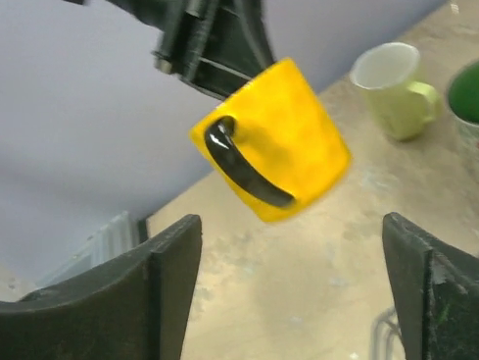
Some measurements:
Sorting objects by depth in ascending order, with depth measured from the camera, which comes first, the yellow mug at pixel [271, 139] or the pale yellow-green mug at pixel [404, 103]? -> the yellow mug
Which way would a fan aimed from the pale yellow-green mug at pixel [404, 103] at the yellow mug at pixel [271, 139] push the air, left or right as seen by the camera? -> left
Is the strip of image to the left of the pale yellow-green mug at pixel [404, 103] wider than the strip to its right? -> yes
